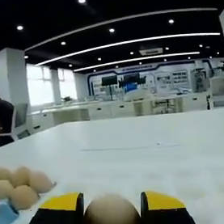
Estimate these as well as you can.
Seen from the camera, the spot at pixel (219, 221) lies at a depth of 0.118 meters.
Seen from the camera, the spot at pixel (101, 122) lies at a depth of 1.032 meters.
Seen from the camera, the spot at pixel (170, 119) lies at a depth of 0.833 meters.
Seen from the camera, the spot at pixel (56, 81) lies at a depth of 5.557 meters.
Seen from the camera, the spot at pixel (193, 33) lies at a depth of 4.501 meters.
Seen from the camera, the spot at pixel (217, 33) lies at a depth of 4.354 meters.
